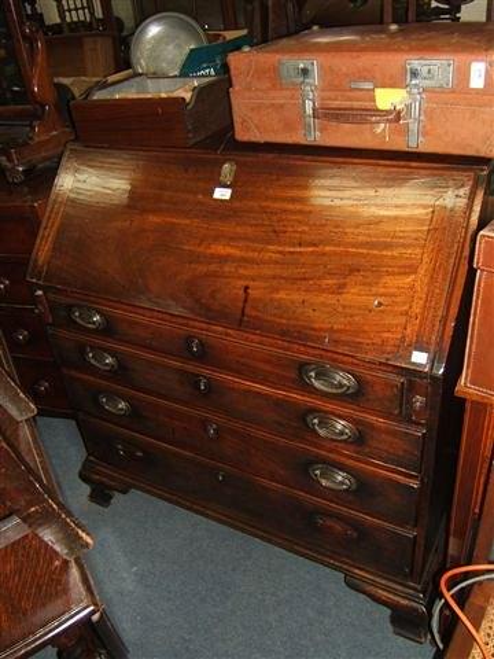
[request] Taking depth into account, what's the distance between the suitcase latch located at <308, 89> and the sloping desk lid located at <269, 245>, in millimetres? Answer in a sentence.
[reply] In the real scene, the suitcase latch located at <308, 89> and the sloping desk lid located at <269, 245> are separated by 327mm, point to point.
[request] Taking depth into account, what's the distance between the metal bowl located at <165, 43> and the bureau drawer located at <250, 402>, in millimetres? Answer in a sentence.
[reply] In the real scene, the metal bowl located at <165, 43> and the bureau drawer located at <250, 402> are separated by 1000mm, point to point.
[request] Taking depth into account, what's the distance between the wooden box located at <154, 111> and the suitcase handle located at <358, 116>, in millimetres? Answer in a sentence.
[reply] In the real scene, the wooden box located at <154, 111> and the suitcase handle located at <358, 116> are separated by 502mm, point to point.
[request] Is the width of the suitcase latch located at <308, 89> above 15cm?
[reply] No.
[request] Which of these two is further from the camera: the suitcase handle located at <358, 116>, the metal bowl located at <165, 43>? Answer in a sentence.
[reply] Out of the suitcase handle located at <358, 116> and the metal bowl located at <165, 43>, the one further from the camera is the metal bowl.
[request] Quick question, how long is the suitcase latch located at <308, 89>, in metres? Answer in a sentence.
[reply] The physical length of the suitcase latch located at <308, 89> comes to roughly 0.167m.
